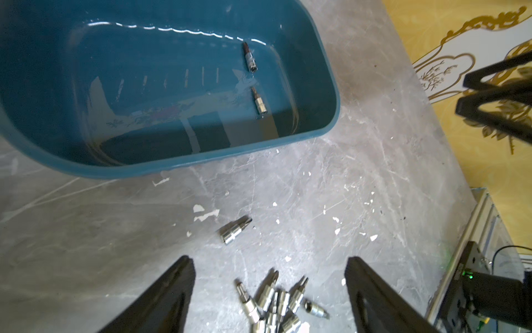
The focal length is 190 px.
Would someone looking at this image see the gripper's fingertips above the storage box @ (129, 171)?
No
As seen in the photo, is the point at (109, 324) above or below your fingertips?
Below
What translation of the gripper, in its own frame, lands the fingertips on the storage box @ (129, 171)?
Left by 7.7 cm, up by 3.7 cm and forward by 2.7 cm
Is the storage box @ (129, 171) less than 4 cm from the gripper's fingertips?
No
